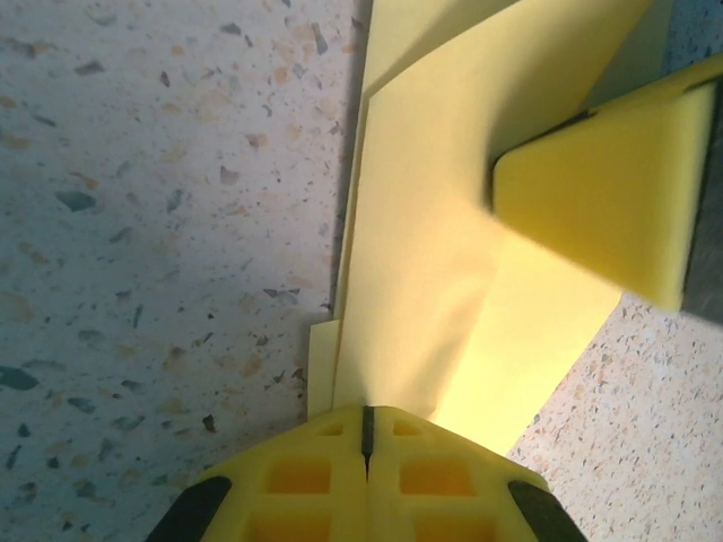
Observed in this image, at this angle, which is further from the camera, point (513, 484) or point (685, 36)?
point (685, 36)

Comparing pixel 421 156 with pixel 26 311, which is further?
pixel 421 156

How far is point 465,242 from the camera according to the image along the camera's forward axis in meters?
0.095

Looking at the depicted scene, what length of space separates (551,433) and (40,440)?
12.9 centimetres

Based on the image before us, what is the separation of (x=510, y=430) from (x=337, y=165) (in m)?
0.089

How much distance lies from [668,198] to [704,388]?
0.167 m

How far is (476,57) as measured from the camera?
0.087 metres

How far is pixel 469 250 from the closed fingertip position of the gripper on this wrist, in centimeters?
4.5

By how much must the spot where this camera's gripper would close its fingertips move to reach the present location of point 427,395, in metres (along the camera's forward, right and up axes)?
(0.006, 0.014, 0.006)

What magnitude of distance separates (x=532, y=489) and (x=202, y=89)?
7.5 cm

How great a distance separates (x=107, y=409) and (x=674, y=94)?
100 millimetres

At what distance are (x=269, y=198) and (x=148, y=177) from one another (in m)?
0.019

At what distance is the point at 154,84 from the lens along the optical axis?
0.062m

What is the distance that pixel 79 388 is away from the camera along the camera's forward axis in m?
0.066

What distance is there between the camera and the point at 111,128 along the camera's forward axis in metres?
0.061

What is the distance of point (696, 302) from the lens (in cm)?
7.1

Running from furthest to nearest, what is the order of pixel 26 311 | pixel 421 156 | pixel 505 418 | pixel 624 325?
pixel 624 325 → pixel 505 418 → pixel 421 156 → pixel 26 311

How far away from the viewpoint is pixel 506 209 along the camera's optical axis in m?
0.093

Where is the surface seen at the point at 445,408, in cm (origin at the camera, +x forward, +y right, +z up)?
(10.5, 2.0, -3.3)

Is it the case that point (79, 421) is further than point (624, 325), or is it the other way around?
point (624, 325)

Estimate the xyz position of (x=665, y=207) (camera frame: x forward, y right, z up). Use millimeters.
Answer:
(68, 47, 10)

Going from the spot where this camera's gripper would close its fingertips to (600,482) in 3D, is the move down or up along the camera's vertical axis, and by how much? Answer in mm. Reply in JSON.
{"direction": "down", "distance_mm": 42}

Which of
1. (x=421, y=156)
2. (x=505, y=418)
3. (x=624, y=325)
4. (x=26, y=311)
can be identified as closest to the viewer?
(x=26, y=311)

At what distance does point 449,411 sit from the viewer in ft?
0.348

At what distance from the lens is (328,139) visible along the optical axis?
0.254ft

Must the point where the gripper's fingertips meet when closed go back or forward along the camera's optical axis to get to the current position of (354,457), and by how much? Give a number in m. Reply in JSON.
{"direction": "back", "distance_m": 0.025}

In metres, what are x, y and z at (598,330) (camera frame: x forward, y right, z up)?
(0.133, 0.072, -0.018)
